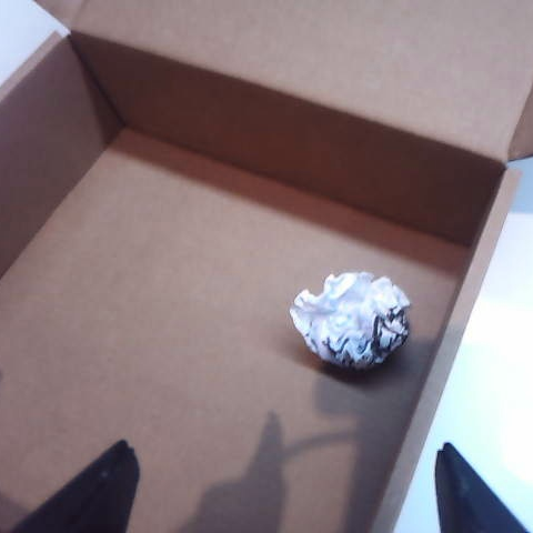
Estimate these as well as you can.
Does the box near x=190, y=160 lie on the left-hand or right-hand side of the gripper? Left
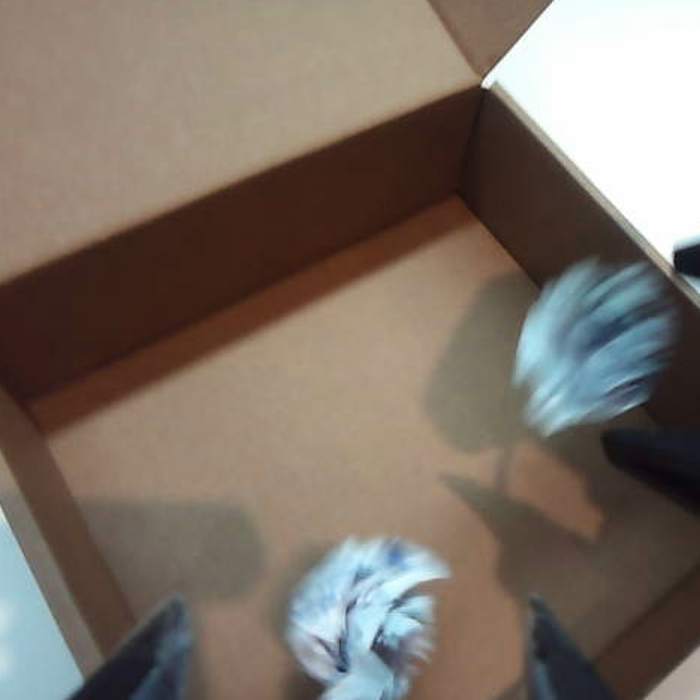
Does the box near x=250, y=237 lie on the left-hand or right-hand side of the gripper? Left
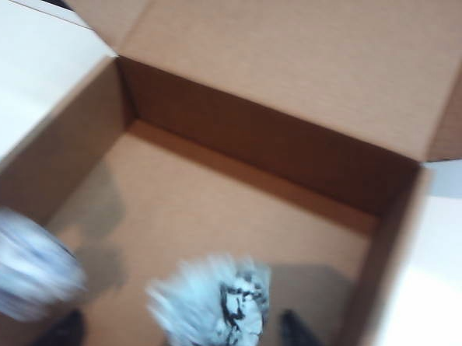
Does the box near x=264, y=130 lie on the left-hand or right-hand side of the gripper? Right
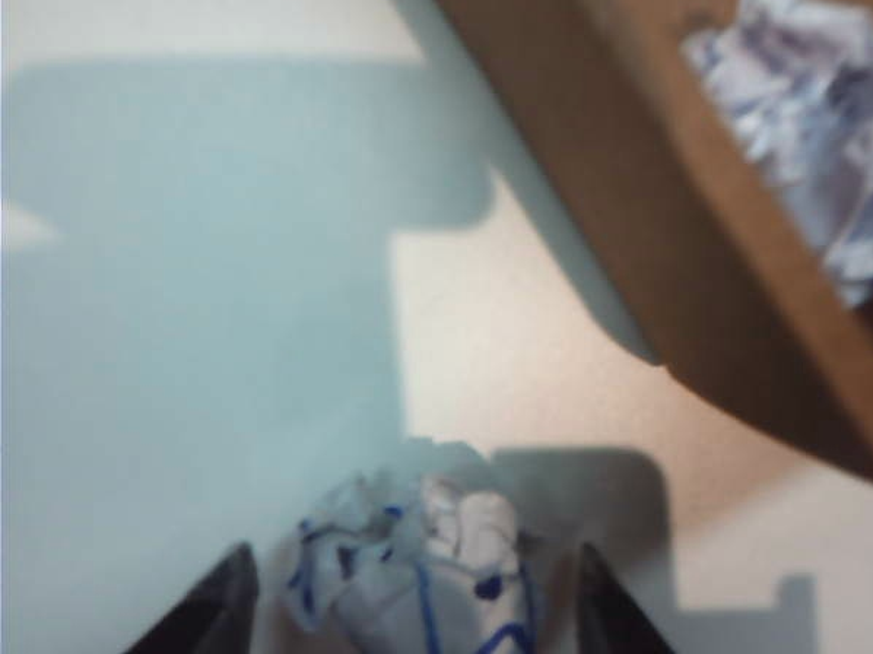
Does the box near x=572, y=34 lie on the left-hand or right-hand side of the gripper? Right
